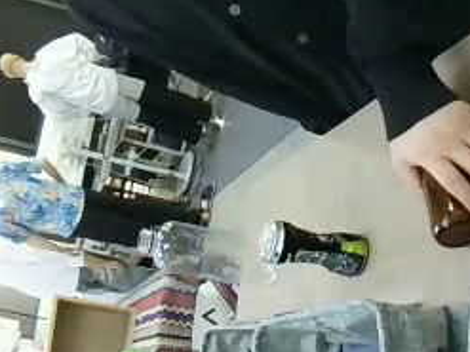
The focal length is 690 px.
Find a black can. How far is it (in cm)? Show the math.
Pixel: (313, 250)
Endpoints: (264, 241), (367, 257)
Span in the image = √((367 − 264)² + (257 − 241)²) = 104 px
True span ≈ 13.3 cm
Depth = focal length × true span ÷ span in the image = 690 × 13.3 ÷ 104 = 88.2 cm
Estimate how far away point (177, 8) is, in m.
0.88
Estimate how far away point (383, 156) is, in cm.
88.0
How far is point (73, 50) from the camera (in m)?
3.90
